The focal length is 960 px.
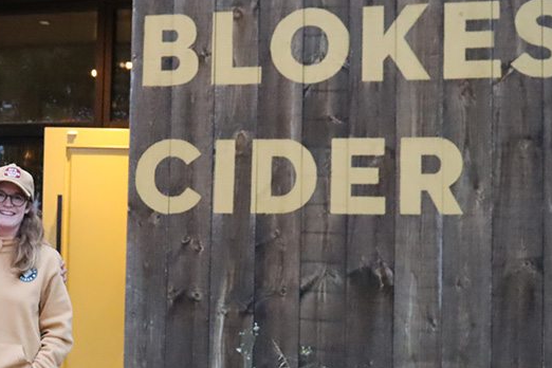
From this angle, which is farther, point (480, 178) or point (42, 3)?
point (42, 3)

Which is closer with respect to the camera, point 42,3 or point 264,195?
point 264,195

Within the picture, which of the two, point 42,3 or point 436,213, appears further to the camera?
point 42,3

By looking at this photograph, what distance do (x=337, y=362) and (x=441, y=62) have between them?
5.45ft

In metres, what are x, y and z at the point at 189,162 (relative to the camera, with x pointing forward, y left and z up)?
(5.31, 0.48, 0.12)

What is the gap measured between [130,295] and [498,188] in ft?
6.81

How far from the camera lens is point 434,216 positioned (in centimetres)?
501

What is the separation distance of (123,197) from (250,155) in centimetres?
219

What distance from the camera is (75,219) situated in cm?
706

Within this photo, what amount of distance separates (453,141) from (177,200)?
5.02 feet

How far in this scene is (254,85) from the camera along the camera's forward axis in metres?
5.26

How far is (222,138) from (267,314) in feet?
3.27

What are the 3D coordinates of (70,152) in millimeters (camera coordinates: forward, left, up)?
(7102, 1546, 234)

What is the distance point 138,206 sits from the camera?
5359mm

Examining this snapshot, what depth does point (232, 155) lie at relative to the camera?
5255 mm

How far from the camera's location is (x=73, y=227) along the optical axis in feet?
23.1

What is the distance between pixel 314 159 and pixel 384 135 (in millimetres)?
390

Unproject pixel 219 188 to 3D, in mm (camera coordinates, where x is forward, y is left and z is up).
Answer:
(5253, 313, -26)

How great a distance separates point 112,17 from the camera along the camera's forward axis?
788 centimetres

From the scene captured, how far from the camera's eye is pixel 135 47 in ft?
17.8

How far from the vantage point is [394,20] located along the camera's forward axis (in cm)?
513
